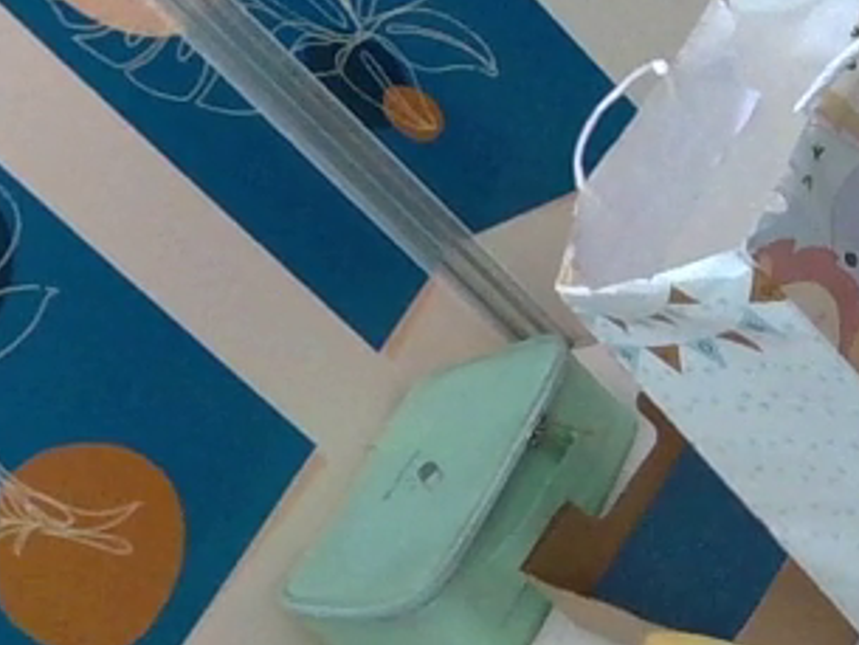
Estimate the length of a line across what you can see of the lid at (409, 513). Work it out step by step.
Real size ~ 25.3 cm
Edge pixels: (347, 614), (516, 344)
Apparent size = sqrt((516 - 347)**2 + (614 - 344)**2) = 319 px
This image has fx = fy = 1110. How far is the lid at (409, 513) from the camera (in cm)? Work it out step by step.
Distance = focal length * real size / apparent size = 1110 * 25.3 / 319 = 88.0 cm
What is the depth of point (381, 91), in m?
0.965
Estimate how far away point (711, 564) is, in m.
0.661
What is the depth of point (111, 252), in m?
0.916
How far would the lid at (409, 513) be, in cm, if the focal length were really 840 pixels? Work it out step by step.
Distance = focal length * real size / apparent size = 840 * 25.3 / 319 = 66.6 cm
